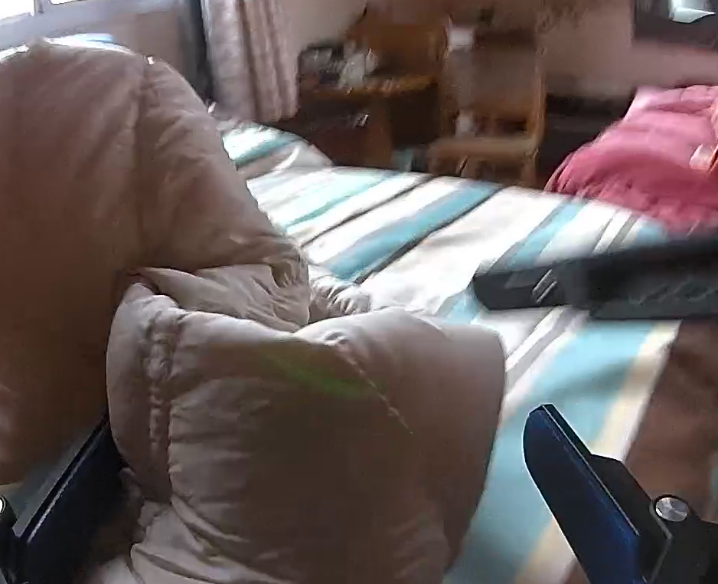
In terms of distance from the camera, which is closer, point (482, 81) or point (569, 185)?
point (569, 185)

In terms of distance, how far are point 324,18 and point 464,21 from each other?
94.9 cm

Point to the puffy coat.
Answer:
(40, 303)

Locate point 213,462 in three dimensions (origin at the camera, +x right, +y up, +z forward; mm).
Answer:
(-26, -31, 78)

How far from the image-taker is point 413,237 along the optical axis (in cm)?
37.1

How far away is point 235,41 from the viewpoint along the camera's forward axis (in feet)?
4.177

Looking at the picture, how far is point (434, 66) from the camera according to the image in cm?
169.7

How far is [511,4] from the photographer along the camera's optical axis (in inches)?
82.36

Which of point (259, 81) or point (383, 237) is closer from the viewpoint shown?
point (383, 237)

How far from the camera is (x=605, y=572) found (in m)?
0.069

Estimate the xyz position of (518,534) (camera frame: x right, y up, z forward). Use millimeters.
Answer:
(55, -82, 139)

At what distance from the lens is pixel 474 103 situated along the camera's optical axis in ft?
5.807

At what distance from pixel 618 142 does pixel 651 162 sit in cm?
10.8

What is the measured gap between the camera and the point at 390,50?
5.982 ft

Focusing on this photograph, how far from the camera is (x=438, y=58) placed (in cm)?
169.5

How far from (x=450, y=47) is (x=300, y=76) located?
0.612 meters

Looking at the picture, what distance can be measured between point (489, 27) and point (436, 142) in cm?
122.7

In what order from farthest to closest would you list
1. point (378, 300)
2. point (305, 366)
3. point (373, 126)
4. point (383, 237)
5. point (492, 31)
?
point (492, 31) > point (373, 126) > point (383, 237) > point (378, 300) > point (305, 366)
